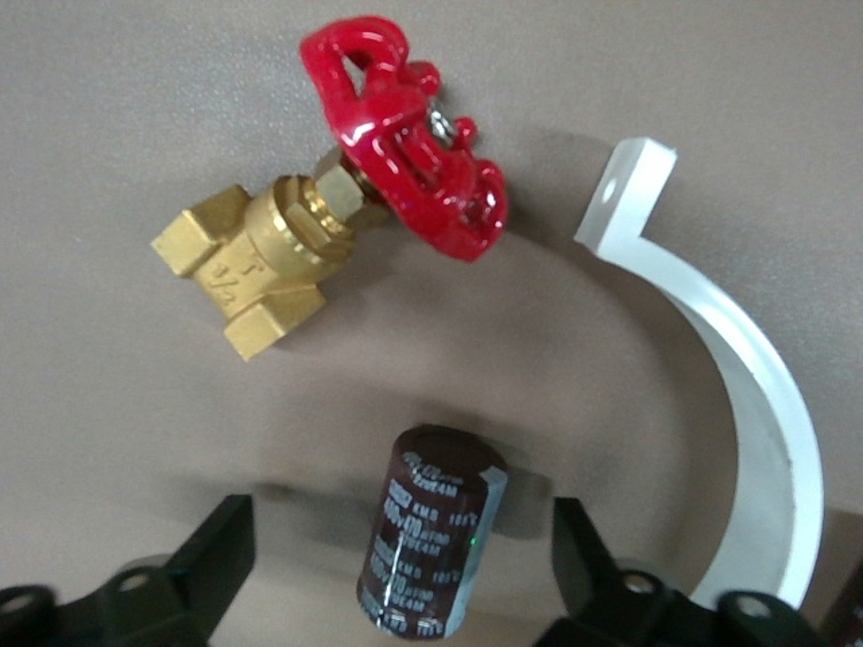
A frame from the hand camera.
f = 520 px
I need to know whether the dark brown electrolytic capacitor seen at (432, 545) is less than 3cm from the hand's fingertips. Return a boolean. false
